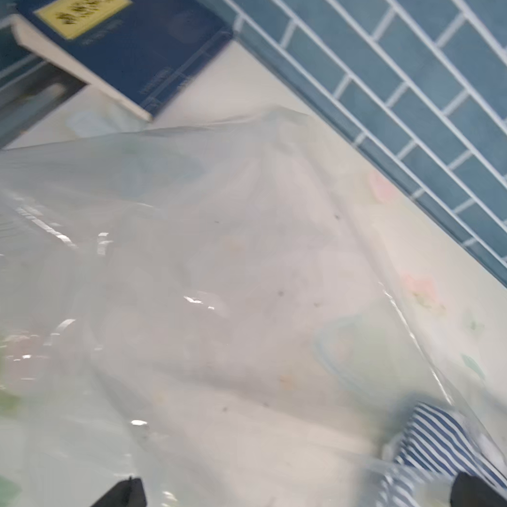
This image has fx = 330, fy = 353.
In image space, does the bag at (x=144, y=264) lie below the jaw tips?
No.

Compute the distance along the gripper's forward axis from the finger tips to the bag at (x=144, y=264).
The along-axis distance from the fingertips to the bag at (x=144, y=264) works out to 0.194m.

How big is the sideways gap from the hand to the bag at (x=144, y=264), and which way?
The lateral shift required before the jaws line up with the bag at (x=144, y=264) is 0.132m to the left.

